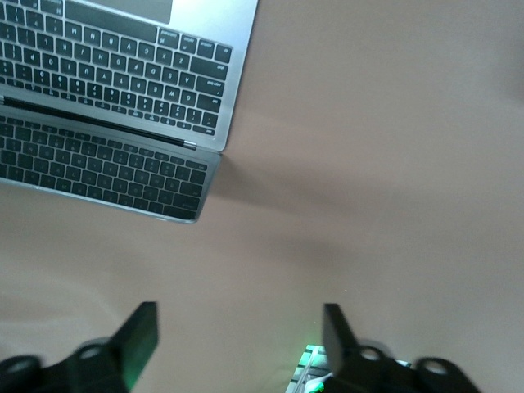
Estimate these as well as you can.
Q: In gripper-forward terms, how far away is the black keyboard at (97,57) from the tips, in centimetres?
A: roughly 20.2 centimetres
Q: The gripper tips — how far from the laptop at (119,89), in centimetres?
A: roughly 30.5 centimetres
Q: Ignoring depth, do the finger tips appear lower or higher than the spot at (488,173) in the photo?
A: lower
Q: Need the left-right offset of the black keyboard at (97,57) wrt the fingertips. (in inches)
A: left by 6.6 inches
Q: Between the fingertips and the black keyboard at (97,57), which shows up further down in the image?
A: the fingertips
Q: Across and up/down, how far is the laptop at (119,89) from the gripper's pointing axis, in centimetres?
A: left by 15.1 centimetres, then up by 15.9 centimetres
